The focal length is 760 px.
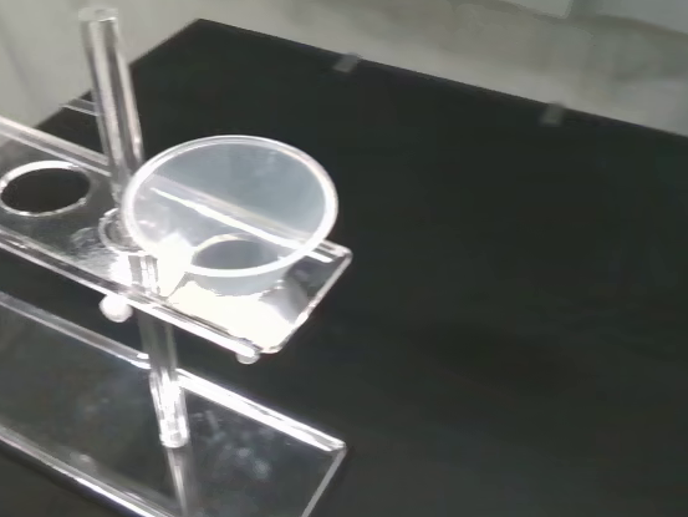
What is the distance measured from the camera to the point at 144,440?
486 mm

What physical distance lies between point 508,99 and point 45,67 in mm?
1027

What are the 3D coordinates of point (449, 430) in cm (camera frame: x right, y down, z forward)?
(7.0, 11.5, 50.4)

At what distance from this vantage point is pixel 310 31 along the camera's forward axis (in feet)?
3.833

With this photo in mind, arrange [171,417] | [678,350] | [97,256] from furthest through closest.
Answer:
[678,350]
[171,417]
[97,256]

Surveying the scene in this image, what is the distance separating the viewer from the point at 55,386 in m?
0.517

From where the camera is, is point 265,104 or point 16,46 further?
point 16,46

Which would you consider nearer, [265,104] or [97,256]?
[97,256]

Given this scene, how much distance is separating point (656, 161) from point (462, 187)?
210 mm

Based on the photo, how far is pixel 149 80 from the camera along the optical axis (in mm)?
843

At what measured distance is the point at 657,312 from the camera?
1.968 ft

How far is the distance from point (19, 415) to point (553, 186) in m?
0.498

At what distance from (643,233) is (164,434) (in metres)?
0.448

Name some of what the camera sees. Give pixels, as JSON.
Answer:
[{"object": "transparent funnel stand", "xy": [227, 472]}]

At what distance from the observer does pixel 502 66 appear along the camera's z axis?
3.451 feet

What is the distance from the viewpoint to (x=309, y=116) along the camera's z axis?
802 millimetres

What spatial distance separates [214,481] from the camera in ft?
1.528

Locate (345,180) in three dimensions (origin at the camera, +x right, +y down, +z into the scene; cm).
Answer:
(0.1, -7.4, 71.9)
